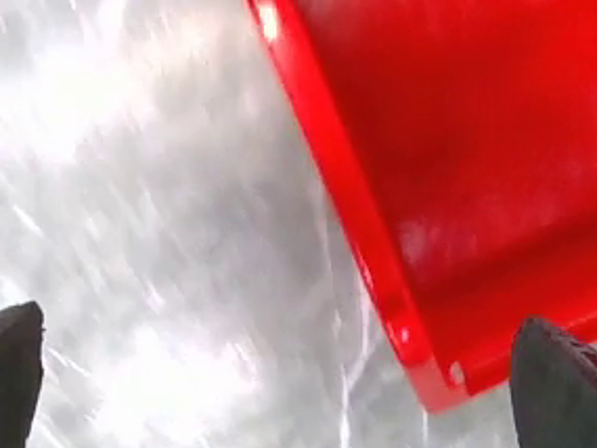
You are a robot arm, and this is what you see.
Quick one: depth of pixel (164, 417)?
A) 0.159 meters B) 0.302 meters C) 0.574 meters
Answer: B
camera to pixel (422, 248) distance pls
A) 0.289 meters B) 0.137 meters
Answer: A
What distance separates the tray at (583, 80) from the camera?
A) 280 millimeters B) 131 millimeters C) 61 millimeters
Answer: A
